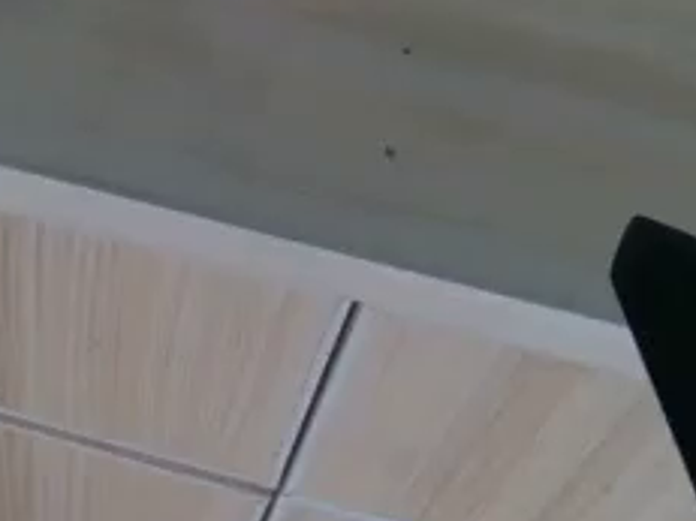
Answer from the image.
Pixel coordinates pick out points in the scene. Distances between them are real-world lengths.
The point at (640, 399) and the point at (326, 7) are 18.0 cm apart.
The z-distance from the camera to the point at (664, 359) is 12.1 cm.
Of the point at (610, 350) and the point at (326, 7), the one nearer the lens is the point at (610, 350).
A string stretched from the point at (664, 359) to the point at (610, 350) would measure 20.9 cm.
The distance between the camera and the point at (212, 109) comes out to 33.6 cm.
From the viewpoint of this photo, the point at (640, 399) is 33.8 cm away.
